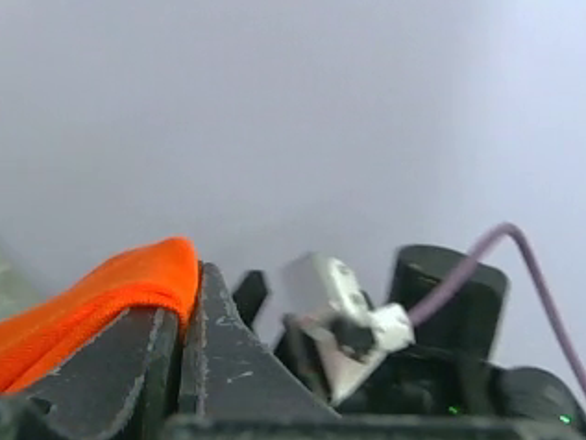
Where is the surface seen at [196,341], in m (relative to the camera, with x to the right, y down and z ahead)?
(-0.013, 0.017, 0.100)

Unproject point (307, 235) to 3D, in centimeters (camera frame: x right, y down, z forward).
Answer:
(1.5, 1.6, 78.8)

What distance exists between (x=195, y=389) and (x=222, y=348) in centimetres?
1.3

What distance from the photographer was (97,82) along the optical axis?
804 millimetres

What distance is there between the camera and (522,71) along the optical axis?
678mm

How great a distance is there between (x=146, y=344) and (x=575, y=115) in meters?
0.654

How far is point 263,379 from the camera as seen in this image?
0.284ft

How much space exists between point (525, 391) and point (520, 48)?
0.340m

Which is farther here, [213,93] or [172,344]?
[213,93]

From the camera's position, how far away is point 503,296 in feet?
1.459

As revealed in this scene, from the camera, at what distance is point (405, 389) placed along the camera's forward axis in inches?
18.16

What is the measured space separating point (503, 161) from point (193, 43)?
33.5cm

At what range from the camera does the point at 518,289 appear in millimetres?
758

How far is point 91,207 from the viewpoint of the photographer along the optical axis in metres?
0.859

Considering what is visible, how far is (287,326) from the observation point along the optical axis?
44.6 centimetres

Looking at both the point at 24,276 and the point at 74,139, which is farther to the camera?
the point at 24,276

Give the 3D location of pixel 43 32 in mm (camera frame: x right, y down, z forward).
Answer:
(-288, -217, 803)

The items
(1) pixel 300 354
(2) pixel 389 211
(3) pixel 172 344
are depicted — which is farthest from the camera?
(2) pixel 389 211

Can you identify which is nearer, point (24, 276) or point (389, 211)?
point (389, 211)

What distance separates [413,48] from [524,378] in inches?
13.55

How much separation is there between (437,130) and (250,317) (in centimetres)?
34.8

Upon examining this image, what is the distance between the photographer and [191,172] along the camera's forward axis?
804mm

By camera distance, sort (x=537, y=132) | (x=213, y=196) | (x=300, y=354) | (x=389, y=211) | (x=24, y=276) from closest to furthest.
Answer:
(x=300, y=354), (x=537, y=132), (x=389, y=211), (x=213, y=196), (x=24, y=276)
